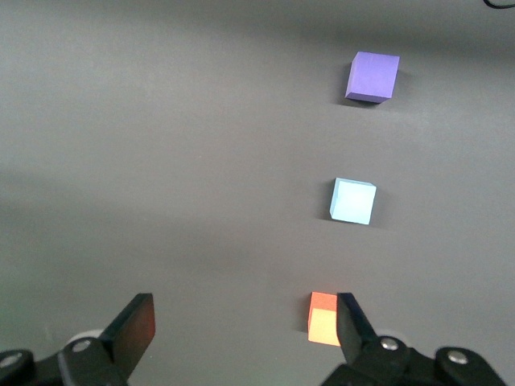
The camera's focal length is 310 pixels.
Question: Looking at the picture, what's the actual width of the purple block near (372, 70)? Report lengths in inches.
Answer: It's about 2.6 in across.

Question: What is the distance between the camera and the orange block near (323, 307)? Report lengths in inches.
Answer: Around 21.1 in.

Question: For the log: distance between the purple block near (372, 70) and the orange block near (323, 307)? Report lengths in inches.
Answer: approx 15.5 in

Question: I'm curious how wide the blue block near (352, 196) is. Report lengths in inches.
Answer: The blue block near (352, 196): about 2.4 in.

Question: Work out how far the purple block near (372, 70) is from the camera's viewpoint. Report lengths in inches.
Answer: The camera is 18.2 in from the purple block near (372, 70).

Question: How far does the camera sit from the blue block near (352, 196)? Report lengths in inches.
Answer: That's 19.4 in.

